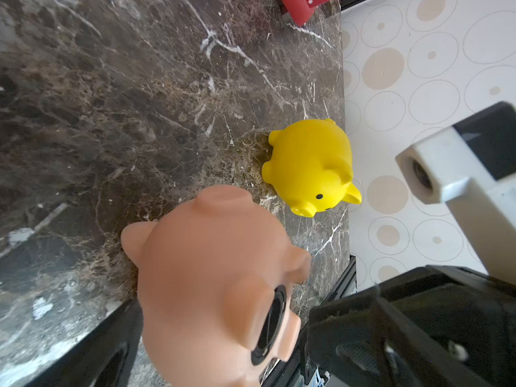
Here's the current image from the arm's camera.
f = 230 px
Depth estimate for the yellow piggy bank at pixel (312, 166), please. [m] 0.255 metres
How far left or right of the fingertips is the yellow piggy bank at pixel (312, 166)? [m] right 0.066 metres
